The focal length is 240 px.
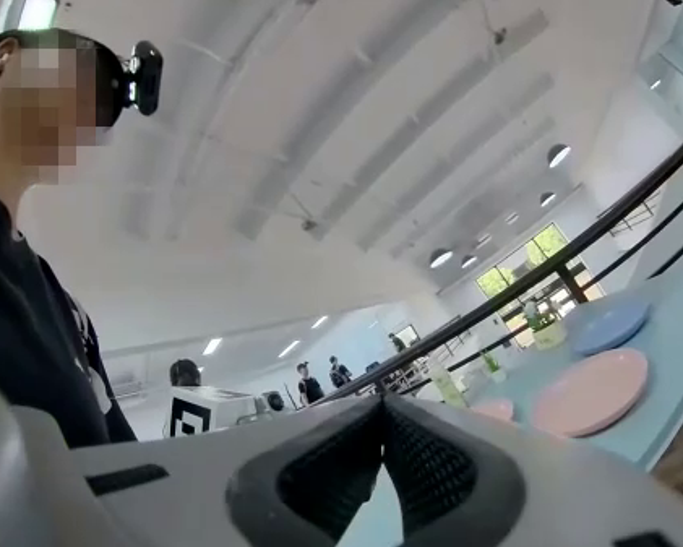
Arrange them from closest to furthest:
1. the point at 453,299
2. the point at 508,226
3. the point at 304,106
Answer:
the point at 304,106 < the point at 508,226 < the point at 453,299

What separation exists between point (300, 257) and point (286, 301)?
3.048 feet

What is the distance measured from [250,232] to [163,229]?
1232 mm

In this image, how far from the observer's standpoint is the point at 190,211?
2.638m

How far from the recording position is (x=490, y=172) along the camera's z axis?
4.616m

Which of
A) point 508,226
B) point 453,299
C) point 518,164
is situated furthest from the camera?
point 453,299

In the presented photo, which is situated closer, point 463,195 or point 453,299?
point 463,195

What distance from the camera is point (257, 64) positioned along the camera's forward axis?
1737 mm

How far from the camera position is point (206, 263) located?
297.1 centimetres

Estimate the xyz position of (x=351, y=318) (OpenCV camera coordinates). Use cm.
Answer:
(23.4, 116.7, 624.4)

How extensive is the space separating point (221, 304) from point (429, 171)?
4.081 meters

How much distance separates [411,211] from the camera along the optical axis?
4.915 metres

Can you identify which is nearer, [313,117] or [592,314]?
[592,314]

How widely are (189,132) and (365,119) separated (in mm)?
2074

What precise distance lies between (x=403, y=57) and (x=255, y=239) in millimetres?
2992

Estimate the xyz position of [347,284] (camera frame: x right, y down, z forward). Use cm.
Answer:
(11.6, 21.4, 458.5)

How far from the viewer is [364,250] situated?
5.488 metres

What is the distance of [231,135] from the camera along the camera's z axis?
2.234m

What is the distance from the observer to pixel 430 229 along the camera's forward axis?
18.890ft

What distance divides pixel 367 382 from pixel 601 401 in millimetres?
1620

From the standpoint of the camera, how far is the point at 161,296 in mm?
2408

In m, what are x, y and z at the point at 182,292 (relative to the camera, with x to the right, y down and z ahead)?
(-1.779, 0.207, 2.584)

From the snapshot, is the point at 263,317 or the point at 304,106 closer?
the point at 304,106
